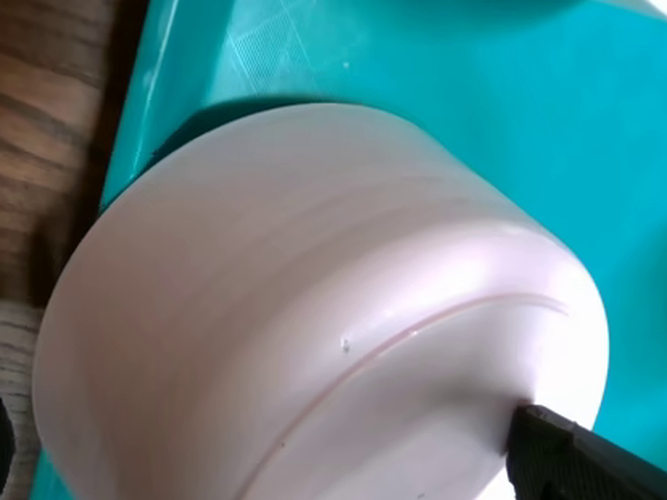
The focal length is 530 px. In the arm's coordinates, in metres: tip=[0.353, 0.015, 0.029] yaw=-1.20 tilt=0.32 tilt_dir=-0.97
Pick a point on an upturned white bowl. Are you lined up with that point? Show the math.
Upturned white bowl: pixel (326, 304)
Where the gripper would land: (209, 320)
Gap right in the image ≈ 0.004 m
Gap up in the image ≈ 0.033 m
Image right, in the arm's axes = (cos(yaw), sin(yaw)) = (cos(-1.20), sin(-1.20)) = (0.362, -0.932)
Image up, in the arm's axes = (-sin(yaw), cos(yaw)) = (0.932, 0.362)
Move = gap right · image right + gap up · image up = 0.004 · (0.362, -0.932) + 0.033 · (0.932, 0.362) = (0.032, 0.008) m
Target = tip + move = (0.353, 0.015) + (0.032, 0.008) = (0.385, 0.023) m
Length of the move = √(0.032² + 0.008²) = 0.033 m
Lined up (within 0.02 m)? 0.033 ≥ 0.02, so no
